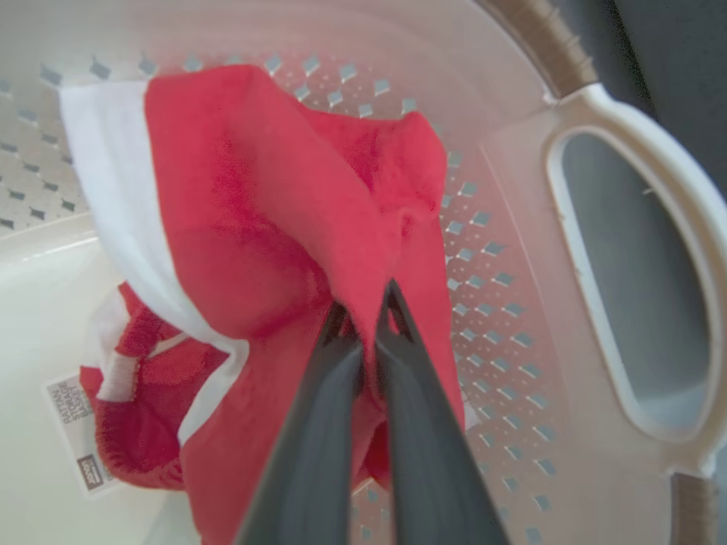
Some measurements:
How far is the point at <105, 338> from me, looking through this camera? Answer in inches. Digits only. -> 7.4
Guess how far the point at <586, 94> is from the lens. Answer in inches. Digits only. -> 3.3
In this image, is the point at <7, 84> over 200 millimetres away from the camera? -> no
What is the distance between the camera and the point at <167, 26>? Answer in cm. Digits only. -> 9.7
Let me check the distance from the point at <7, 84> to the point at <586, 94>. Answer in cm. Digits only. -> 14.9
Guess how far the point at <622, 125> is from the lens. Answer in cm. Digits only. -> 7.9
